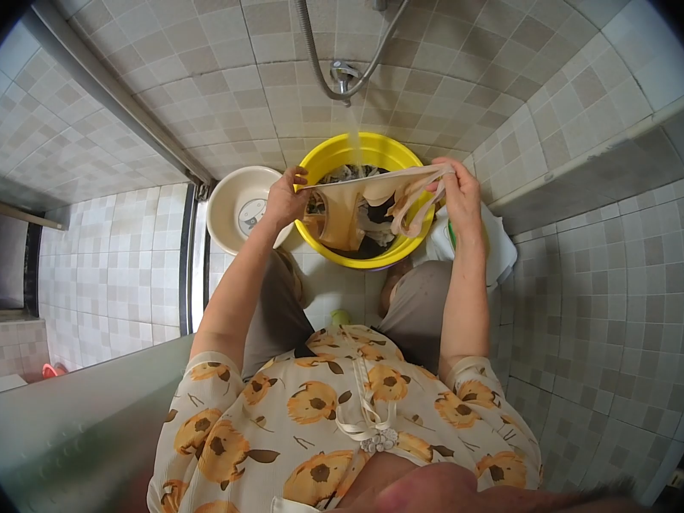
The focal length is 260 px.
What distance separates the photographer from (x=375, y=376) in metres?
0.316

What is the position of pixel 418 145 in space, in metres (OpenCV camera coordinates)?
(0.237, -0.344, 0.741)

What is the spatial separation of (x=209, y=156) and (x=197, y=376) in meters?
0.743

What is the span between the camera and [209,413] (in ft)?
0.686

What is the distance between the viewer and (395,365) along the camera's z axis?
1.139ft

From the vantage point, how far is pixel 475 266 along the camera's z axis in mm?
360

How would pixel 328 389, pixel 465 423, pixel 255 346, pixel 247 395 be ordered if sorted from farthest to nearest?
pixel 255 346 → pixel 328 389 → pixel 247 395 → pixel 465 423

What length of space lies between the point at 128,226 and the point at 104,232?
0.193 metres

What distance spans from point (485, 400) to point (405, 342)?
24.8 centimetres

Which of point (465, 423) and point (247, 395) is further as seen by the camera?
point (247, 395)

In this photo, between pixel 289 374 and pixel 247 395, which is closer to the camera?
pixel 247 395

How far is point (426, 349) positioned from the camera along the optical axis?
0.466m

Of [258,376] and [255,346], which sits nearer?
[258,376]

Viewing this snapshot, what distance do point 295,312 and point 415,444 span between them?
1.247 feet

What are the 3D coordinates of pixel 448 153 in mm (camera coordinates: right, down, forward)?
(347, -337, 761)

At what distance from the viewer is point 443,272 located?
19.96 inches

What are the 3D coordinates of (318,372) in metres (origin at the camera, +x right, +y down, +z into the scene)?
(-0.032, 0.153, 0.325)

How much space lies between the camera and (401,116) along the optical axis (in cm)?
59.2

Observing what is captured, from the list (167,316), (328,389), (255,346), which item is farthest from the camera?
(167,316)

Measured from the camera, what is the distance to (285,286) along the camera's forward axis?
53.7cm

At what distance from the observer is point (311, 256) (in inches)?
37.72

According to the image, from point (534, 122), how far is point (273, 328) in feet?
2.425

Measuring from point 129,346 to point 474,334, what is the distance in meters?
1.257
